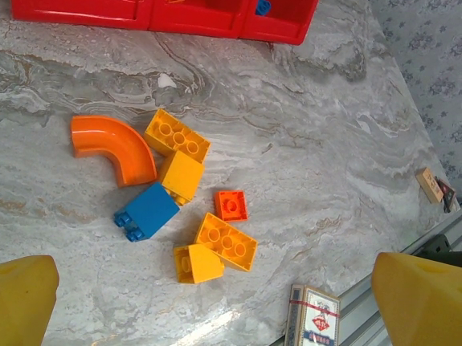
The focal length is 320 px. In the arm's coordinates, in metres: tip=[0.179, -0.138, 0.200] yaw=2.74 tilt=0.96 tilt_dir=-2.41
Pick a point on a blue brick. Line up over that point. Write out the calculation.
Blue brick: at (149, 212)
Spot straight below the gripper: (87, 277)
Gap right in the image ≈ 0.035 m
Gap up in the image ≈ 0.051 m
Image right, in the arm's axes = (cos(yaw), sin(yaw)) = (cos(2.74), sin(2.74)) = (-0.920, 0.391)
Image up, in the arm's axes = (-sin(yaw), cos(yaw)) = (-0.391, -0.920)
Move = gap right × image right + gap up × image up = 0.035 × (-0.920, 0.391) + 0.051 × (-0.391, -0.920) = (-0.052, -0.033) m
Goal = tip + move = (0.179, -0.138) + (-0.052, -0.033) = (0.127, -0.171) m
Length of the move = √((-0.052)² + (-0.033)²) = 0.062 m
Lined up before moving (within 0.02 m)? 0.062 ≥ 0.02, so no
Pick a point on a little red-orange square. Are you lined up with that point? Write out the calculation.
Little red-orange square: at (231, 205)
Spot straight below the gripper: (87, 277)
Gap right in the image ≈ 0.131 m
Gap up in the image ≈ 0.073 m
Image right, in the arm's axes = (cos(yaw), sin(yaw)) = (cos(2.74), sin(2.74)) = (-0.920, 0.391)
Image up, in the arm's axes = (-sin(yaw), cos(yaw)) = (-0.391, -0.920)
Move = gap right × image right + gap up × image up = 0.131 × (-0.920, 0.391) + 0.073 × (-0.391, -0.920) = (-0.149, -0.016) m
Goal = tip + move = (0.179, -0.138) + (-0.149, -0.016) = (0.030, -0.154) m
Length of the move = √((-0.149)² + (-0.016)²) = 0.150 m
Lined up (within 0.02 m)? 0.150 ≥ 0.02, so no
